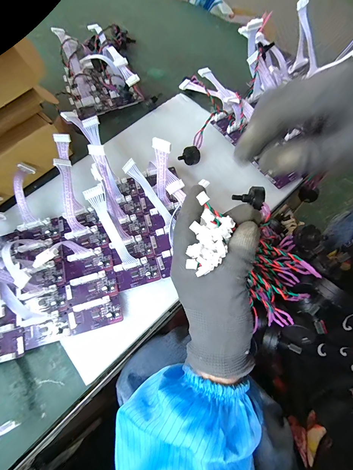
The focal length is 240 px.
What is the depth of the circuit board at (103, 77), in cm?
42.4
